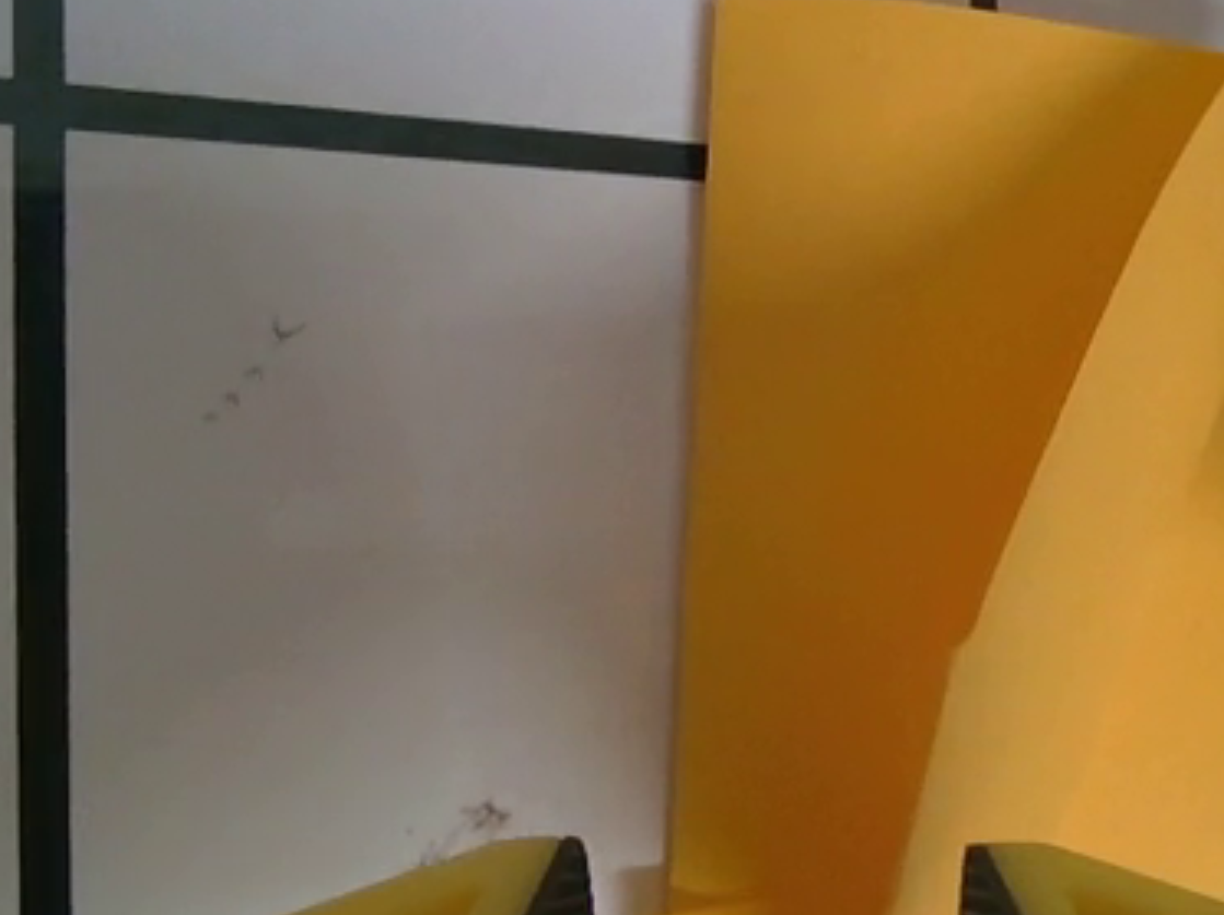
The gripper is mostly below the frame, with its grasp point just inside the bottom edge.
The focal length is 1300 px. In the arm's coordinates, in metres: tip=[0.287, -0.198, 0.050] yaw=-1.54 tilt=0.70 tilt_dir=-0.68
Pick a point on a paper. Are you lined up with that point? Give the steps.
Paper: pixel (979, 519)
Where the gripper would land if lowered straight down: (575, 786)
Gap right in the image ~ 0.049 m
Gap up in the image ~ 0.026 m
Image right, in the arm's axes = (cos(yaw), sin(yaw)) = (cos(-1.54), sin(-1.54)) = (0.031, -1.000)
Image up, in the arm's axes = (-sin(yaw), cos(yaw)) = (1.000, 0.031)
Move = gap right * image right + gap up * image up = 0.049 * (0.031, -1.000) + 0.026 * (1.000, 0.031) = (0.028, -0.048) m
Target = tip + move = (0.287, -0.198) + (0.028, -0.048) = (0.315, -0.246) m
Distance to move = sqrt(0.028**2 + (-0.048)**2) = 0.056 m
Lined up (within 0.02 m)? 0.056 >= 0.02, so no
